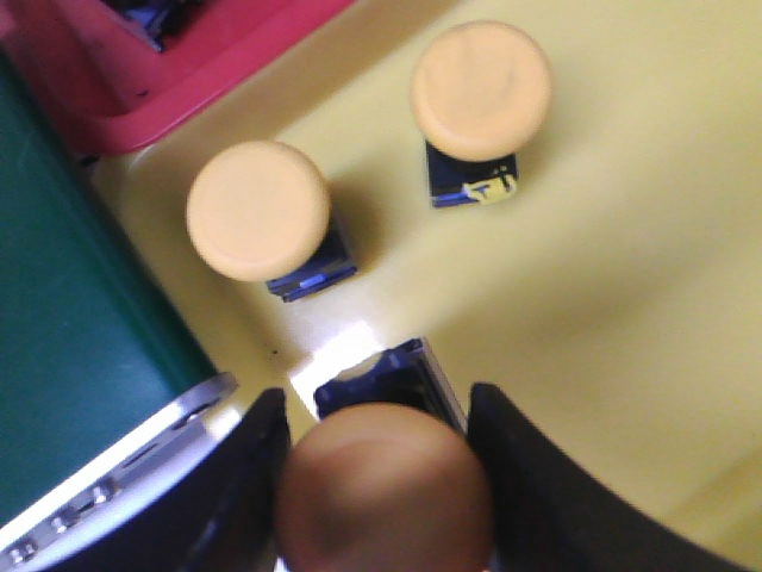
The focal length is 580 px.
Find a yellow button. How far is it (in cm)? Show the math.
Pixel: (257, 213)
Opposite edges: (187, 210), (329, 210)
Apparent size = 329 − 187 = 142 px
Actual size ≈ 3.8 cm
Distance from the camera = focal length × actual size / apparent size = 580 × 3.8 / 142 = 15.5 cm
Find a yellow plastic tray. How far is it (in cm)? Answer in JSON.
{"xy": [599, 292], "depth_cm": 21.9}
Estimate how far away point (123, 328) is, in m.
0.164
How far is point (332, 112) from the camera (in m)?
0.236
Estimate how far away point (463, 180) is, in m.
0.195
